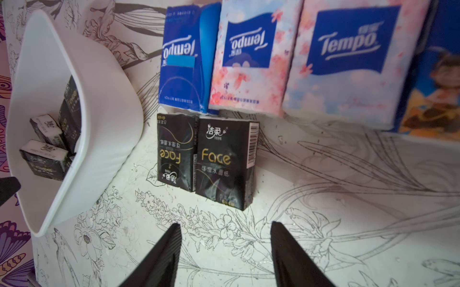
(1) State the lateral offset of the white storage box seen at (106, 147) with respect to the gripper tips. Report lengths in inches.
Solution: left: 5 in
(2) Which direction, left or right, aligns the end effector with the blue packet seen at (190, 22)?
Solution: left
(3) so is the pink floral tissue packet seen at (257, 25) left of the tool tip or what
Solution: no
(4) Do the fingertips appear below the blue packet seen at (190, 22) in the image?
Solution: yes
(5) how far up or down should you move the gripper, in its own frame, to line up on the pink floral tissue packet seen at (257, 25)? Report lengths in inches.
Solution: up: 4 in
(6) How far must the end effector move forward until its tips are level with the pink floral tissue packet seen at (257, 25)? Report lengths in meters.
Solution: 0.06 m
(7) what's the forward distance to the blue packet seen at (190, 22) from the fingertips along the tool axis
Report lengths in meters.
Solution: 0.08 m
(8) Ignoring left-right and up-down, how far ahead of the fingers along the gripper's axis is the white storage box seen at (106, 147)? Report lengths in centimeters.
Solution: 8 cm
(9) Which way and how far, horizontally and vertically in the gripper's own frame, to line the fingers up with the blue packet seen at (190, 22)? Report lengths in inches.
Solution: left: 1 in / up: 4 in
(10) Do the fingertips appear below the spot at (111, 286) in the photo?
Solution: no
